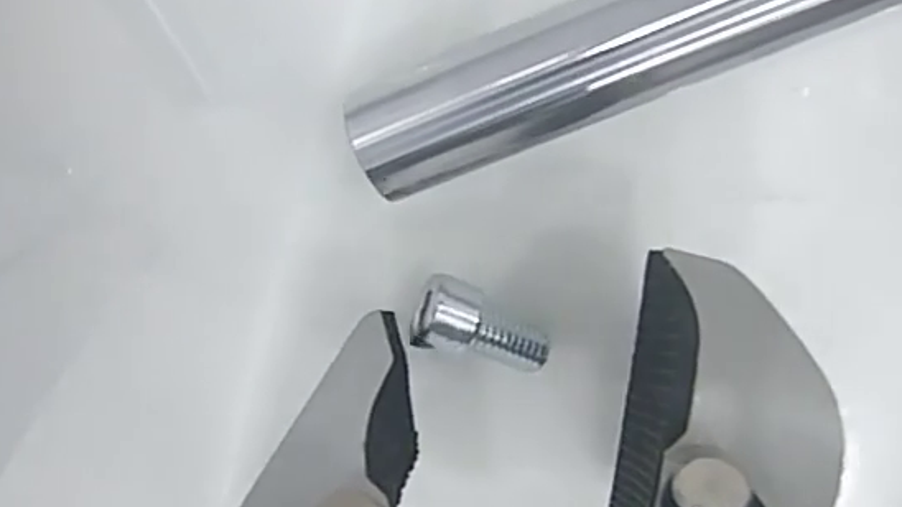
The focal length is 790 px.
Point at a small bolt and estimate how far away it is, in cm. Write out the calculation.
Pixel: (455, 316)
Edges: (417, 307), (546, 335)
Size in the image = sqrt((546 - 417)^2 + (335 - 307)^2) = 132 px
Real size ≈ 2.5 cm
Depth = focal length * real size / size in the image = 790 * 2.5 / 132 = 15.0 cm
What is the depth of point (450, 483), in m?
0.170
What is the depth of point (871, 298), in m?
0.151
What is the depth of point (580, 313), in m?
0.155
